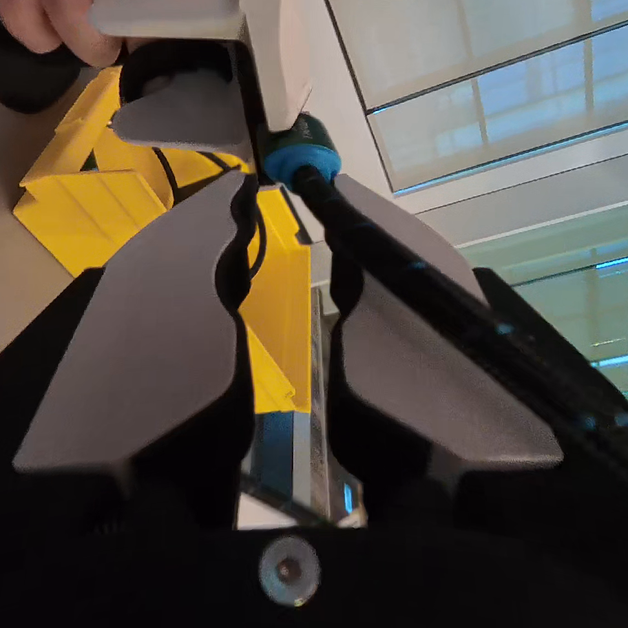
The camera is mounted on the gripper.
1. Which of point <581, 155> and point <366, 2> is the camera farther from?
point <581, 155>
2. How much more distant from the viewpoint is point <540, 231> than point <459, 103>?
0.53m
3. Let me know the depth of point <446, 81>.
3.03m
